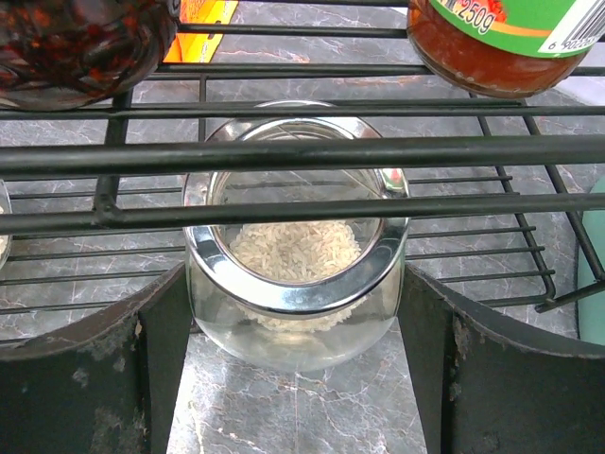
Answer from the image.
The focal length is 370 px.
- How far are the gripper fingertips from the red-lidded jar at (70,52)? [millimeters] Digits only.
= 102
